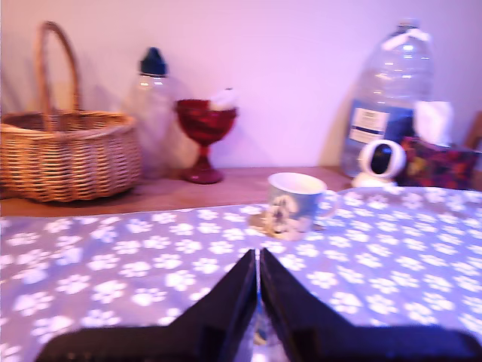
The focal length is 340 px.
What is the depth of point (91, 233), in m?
0.456
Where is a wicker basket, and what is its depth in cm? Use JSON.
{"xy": [72, 154], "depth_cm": 49.7}
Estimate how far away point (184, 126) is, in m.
0.645
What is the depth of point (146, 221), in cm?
50.6
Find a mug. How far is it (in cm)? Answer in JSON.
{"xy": [297, 194], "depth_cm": 46.9}
